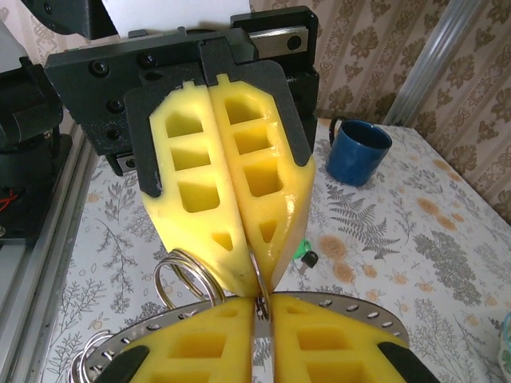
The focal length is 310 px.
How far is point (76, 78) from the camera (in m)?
0.10
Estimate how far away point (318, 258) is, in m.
0.41
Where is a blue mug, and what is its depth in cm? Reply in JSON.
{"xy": [361, 145], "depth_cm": 48.3}
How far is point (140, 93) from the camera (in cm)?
9.8
